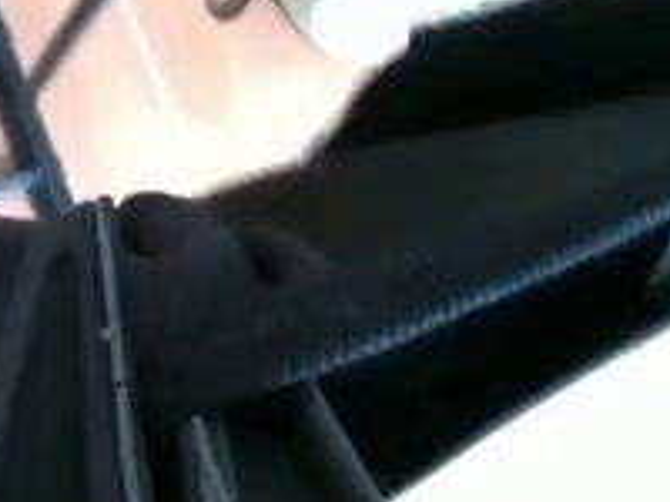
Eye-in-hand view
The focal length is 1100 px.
**Question:** Judging by depth only, is the surface at (55, 128) nearer to the viewer than the surface at (92, 8)?
**Answer:** No.

**Question:** If you stretched a string from the surface at (142, 95) straight to the surface at (88, 38), how long would it be? No need to be exact.
**Answer:** Somewhere around 0.1 meters.

**Question:** The surface at (11, 162) closer than 2.9 meters to the lens?
**Answer:** Yes.

**Question:** the depth at the surface at (269, 38)? No need to be exact.
**Answer:** Approximately 1.4 meters.

